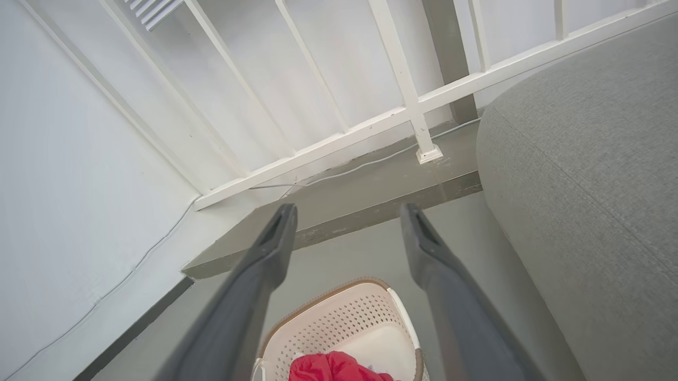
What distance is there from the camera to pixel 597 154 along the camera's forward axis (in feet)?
0.804

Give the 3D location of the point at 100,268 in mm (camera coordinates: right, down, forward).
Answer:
(-815, 268, 866)

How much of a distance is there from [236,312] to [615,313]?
0.302 m

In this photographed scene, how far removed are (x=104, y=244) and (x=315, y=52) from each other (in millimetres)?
975

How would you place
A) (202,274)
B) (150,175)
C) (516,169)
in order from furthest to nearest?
(202,274) → (150,175) → (516,169)

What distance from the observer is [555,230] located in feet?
0.896

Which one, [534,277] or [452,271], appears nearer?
[452,271]

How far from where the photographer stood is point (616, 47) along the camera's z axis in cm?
32.6

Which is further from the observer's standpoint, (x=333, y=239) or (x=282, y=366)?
(x=333, y=239)

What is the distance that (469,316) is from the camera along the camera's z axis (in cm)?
6.3

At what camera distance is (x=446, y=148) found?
2.710 ft

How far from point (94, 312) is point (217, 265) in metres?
0.442

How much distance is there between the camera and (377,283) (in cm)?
49.0

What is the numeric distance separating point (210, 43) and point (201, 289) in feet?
2.988

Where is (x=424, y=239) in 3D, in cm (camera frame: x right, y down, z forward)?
(2.8, 1.6, 8.6)

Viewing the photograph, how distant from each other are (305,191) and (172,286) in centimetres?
64.4

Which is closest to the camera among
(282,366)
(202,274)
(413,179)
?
(282,366)

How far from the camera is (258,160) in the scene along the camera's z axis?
112.1 centimetres

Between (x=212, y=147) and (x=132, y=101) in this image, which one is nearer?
(x=132, y=101)

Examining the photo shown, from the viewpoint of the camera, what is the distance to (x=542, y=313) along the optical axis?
43.7 cm

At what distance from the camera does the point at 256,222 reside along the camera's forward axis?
3.435 feet

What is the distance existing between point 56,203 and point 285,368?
2.854 ft

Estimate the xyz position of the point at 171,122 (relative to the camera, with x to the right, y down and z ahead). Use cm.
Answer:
(-57.7, -23.6, 88.9)
